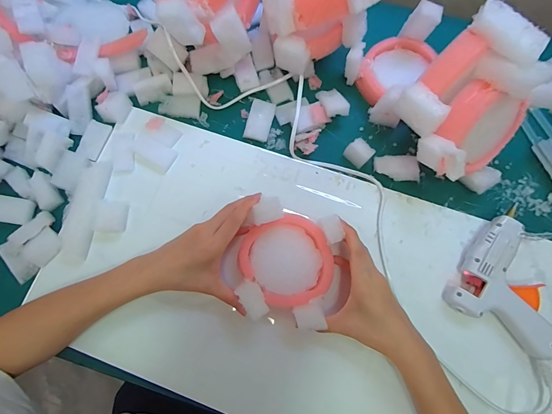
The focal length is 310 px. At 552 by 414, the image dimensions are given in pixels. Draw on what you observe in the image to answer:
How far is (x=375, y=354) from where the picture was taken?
350 millimetres

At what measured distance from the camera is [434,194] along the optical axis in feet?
1.34

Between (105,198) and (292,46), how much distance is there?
29.2 cm

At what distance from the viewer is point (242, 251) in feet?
1.09

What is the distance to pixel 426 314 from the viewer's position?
1.204ft

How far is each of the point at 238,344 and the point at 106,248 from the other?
192mm

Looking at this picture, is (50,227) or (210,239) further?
(50,227)

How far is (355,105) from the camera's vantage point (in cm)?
43.7

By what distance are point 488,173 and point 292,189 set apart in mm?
228

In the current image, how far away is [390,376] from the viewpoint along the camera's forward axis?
1.123 ft

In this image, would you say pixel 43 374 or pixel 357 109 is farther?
pixel 43 374

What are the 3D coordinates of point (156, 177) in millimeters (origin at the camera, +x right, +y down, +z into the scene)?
(-153, -37, 381)

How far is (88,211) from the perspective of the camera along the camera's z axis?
346 mm

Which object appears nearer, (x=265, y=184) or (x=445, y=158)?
(x=445, y=158)

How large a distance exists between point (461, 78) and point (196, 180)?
30.9 centimetres

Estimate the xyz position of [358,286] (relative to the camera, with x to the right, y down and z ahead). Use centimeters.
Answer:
(7.9, 7.7, 31.3)

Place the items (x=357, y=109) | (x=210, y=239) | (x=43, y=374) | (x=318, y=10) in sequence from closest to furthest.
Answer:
(x=210, y=239) → (x=318, y=10) → (x=357, y=109) → (x=43, y=374)

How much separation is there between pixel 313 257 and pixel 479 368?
8.34 inches

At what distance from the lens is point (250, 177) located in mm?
391

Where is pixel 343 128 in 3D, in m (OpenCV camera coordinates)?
(0.088, -0.106, 0.428)

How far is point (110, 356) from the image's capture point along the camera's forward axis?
333mm

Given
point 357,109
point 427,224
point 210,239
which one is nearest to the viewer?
point 210,239

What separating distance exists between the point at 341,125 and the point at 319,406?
13.13 inches
